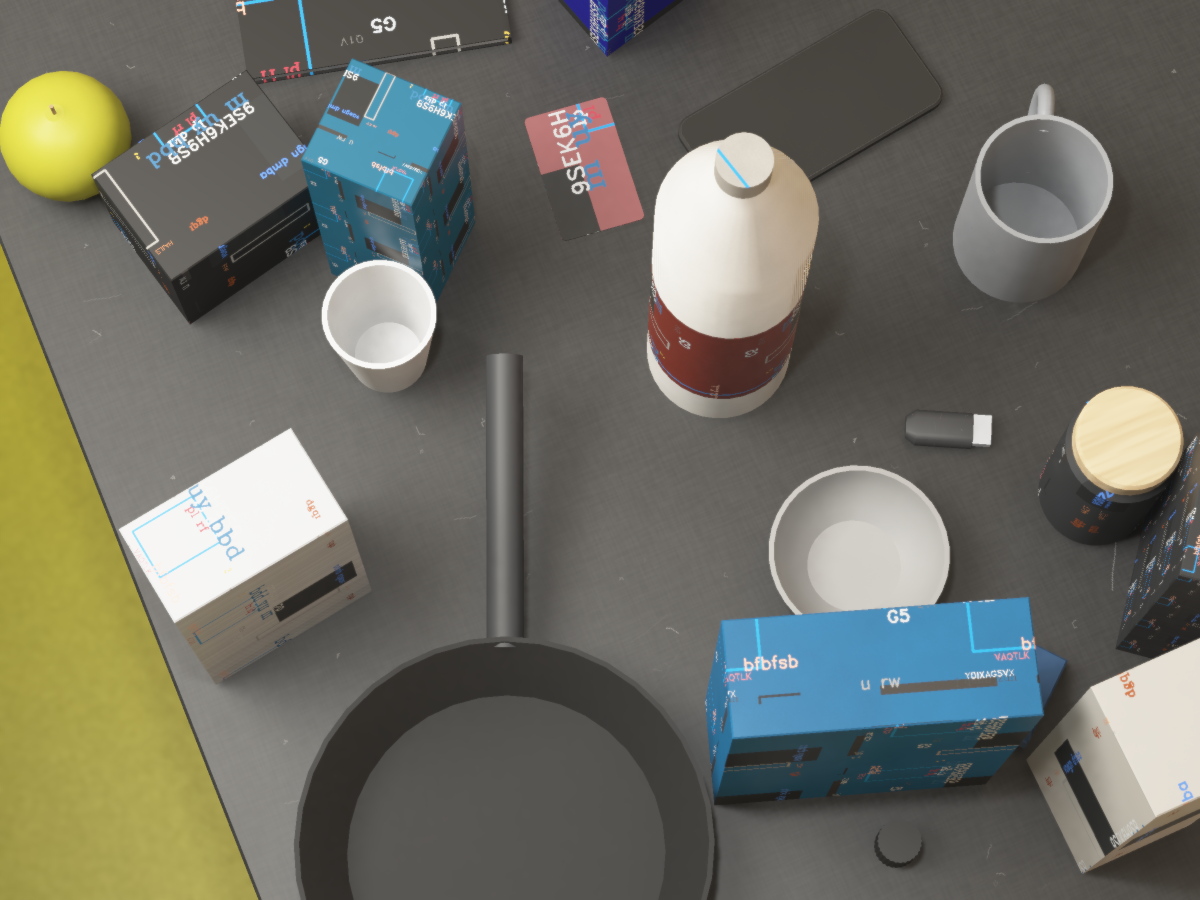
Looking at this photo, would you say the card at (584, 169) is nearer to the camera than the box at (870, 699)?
no
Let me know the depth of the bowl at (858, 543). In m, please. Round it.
1.7 m
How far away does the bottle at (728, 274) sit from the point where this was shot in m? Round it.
1.5 m
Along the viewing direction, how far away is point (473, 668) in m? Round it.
1.6 m
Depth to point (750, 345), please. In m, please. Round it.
1.6 m
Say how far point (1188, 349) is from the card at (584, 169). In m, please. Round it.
0.4 m
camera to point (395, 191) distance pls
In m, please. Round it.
1.5 m
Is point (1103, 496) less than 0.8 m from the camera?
no
